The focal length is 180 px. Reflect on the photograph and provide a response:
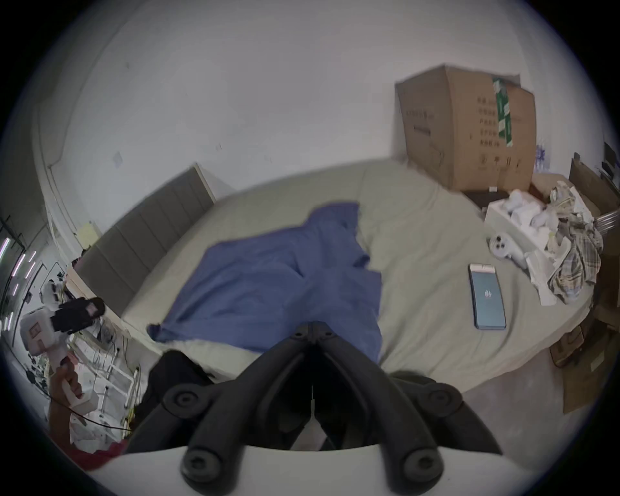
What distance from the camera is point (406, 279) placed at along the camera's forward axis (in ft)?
1.15

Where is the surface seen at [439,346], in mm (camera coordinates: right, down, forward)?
(219, 167, 229)

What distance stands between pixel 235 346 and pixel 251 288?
15.4 centimetres

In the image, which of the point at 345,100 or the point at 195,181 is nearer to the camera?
the point at 345,100

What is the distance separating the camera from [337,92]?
81.5 centimetres

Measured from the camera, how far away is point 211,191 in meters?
1.33

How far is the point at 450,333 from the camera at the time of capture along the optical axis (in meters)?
0.24

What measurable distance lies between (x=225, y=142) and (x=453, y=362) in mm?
1554

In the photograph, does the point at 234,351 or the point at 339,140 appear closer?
the point at 234,351

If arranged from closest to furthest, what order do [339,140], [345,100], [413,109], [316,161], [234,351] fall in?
1. [234,351]
2. [413,109]
3. [345,100]
4. [339,140]
5. [316,161]

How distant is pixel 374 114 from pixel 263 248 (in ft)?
3.35

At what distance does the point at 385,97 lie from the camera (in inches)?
30.82

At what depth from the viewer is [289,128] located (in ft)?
3.31

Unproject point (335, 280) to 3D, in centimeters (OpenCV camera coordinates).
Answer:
(5.5, 6.9, 37.9)

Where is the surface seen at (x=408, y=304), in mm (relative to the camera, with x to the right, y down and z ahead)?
(190, 108, 309)

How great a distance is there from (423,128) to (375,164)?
0.35 meters

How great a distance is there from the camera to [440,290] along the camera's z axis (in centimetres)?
30.3

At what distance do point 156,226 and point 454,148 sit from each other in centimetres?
148.3

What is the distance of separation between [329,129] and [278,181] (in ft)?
1.57

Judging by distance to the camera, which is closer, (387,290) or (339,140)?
(387,290)

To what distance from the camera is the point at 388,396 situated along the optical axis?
4.4cm

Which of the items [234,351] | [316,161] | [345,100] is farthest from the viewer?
[316,161]

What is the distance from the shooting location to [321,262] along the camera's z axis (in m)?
0.44
